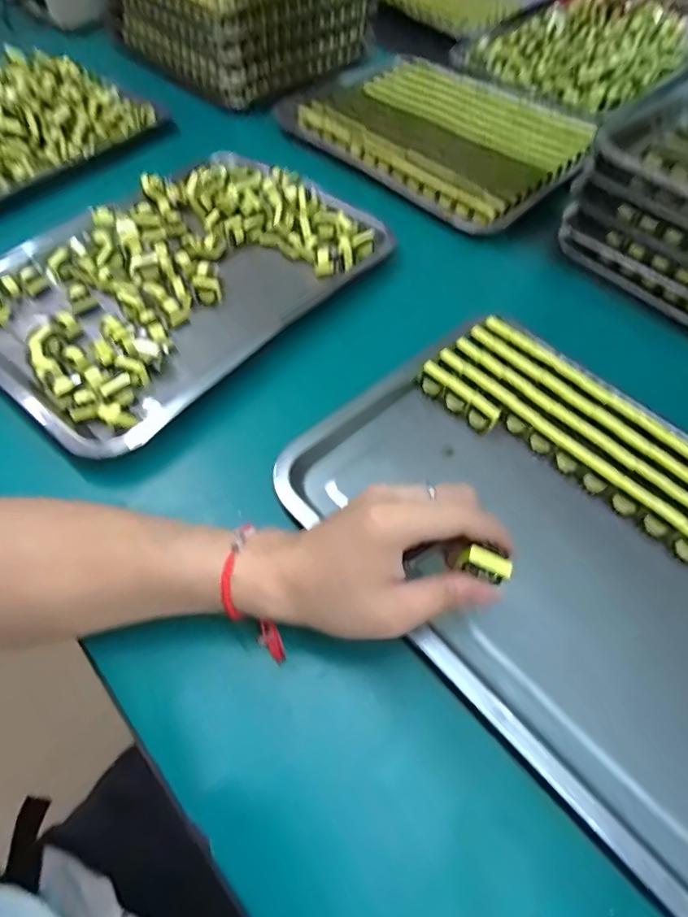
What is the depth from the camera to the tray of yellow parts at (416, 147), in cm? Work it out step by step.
Edges: (285, 99), (545, 196)
Physical size parallel to the image plane ~ 36.6 cm
Size in pixels = sqrt((545 - 285)**2 + (196 - 99)**2) = 278 px
Focal length ~ 480 px
Distance from the camera = focal length * physical size / size in pixels = 480 * 36.6 / 278 = 63.2 cm
